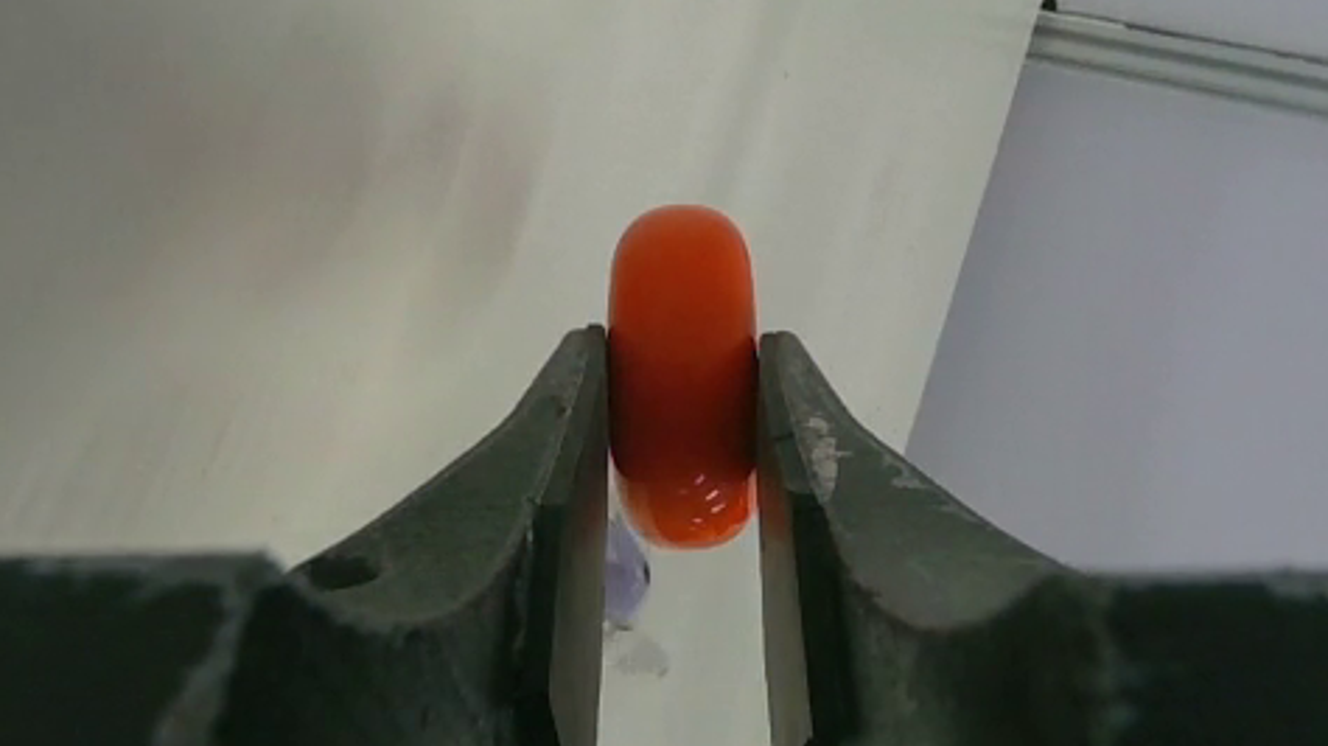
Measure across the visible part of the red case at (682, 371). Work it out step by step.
True size ≈ 4.6 cm
Edges: (682, 206), (682, 548)
Size in pixels = 548 - 206 = 342 px
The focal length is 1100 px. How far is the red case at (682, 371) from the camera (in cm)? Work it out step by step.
Depth = focal length · true size / size in pixels = 1100 · 4.6 / 342 = 14.8 cm
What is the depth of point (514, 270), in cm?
22.0
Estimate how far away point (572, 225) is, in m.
0.238
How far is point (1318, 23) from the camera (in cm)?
71.6
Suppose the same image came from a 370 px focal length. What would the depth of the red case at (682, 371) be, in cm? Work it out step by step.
Depth = focal length · true size / size in pixels = 370 · 4.6 / 342 = 5.0 cm
